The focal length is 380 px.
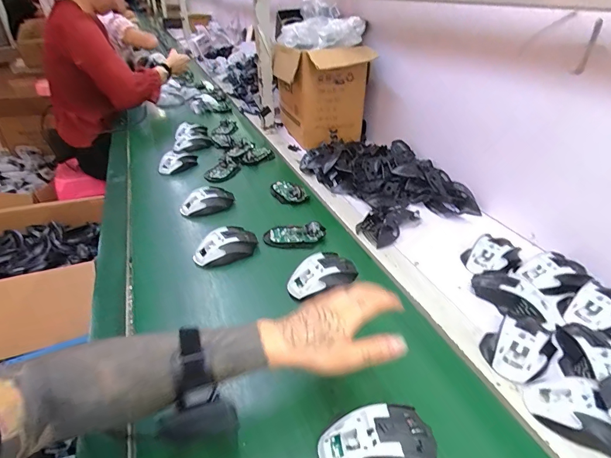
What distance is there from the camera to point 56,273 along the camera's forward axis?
0.841 m

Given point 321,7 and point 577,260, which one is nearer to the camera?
point 577,260

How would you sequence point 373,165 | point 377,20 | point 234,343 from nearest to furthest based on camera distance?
point 234,343 → point 373,165 → point 377,20

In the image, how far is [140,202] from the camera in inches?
36.23

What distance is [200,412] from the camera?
0.353 m

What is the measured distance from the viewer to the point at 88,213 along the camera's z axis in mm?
1104

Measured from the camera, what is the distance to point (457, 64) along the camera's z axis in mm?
1023

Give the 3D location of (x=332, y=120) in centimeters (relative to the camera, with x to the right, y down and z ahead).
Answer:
(7.5, -30.8, 108.4)

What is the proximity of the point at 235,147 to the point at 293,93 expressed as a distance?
0.225m

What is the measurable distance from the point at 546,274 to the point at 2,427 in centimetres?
68.4

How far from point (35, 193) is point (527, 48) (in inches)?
73.37

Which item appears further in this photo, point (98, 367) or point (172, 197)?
point (172, 197)

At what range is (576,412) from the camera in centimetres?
40.2

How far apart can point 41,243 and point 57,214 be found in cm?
9.4

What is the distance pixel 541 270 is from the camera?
60.9 cm

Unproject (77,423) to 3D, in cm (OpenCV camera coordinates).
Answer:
(-20.1, 17.1, 32.7)

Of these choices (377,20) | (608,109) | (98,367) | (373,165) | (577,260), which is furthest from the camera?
(377,20)

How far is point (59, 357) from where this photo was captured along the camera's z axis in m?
0.329

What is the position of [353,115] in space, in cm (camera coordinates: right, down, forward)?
(13.8, -32.6, 110.0)

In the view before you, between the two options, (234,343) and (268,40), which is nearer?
(234,343)

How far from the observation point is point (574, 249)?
2.129ft

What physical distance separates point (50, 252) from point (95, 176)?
478mm

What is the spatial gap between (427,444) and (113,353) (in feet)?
1.045
